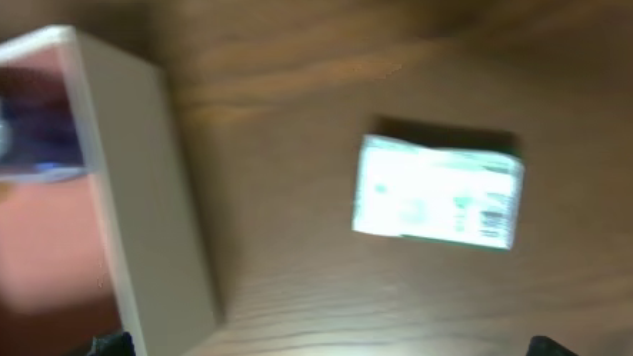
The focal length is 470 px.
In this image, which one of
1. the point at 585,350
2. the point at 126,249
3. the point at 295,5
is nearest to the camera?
the point at 126,249

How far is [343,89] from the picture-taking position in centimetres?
30.3

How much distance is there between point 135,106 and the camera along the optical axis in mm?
286

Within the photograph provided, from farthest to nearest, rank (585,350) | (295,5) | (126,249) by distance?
1. (295,5)
2. (585,350)
3. (126,249)

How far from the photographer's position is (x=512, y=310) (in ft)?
0.90

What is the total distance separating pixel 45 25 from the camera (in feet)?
1.17

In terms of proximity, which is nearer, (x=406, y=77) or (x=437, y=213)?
(x=437, y=213)

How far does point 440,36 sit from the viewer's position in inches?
11.42

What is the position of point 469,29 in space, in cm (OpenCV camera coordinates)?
(9.4, -9.1, 28.6)

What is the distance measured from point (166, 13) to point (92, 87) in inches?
4.27

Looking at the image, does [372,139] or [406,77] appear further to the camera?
[406,77]

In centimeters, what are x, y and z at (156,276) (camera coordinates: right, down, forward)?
(-9.1, 5.6, 26.3)

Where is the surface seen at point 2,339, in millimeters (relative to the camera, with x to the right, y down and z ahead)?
(-245, 126, 355)

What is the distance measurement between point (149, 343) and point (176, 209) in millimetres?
90

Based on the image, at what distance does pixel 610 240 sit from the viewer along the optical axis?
26.4cm

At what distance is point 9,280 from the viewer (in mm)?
358

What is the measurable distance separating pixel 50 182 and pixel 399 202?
0.827 feet

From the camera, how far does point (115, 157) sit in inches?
9.96

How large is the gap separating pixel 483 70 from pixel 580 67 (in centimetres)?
5.5

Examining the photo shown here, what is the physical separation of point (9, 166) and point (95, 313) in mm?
129

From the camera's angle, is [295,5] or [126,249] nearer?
[126,249]

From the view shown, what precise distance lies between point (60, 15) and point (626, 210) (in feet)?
1.33

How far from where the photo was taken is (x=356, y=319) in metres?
0.30
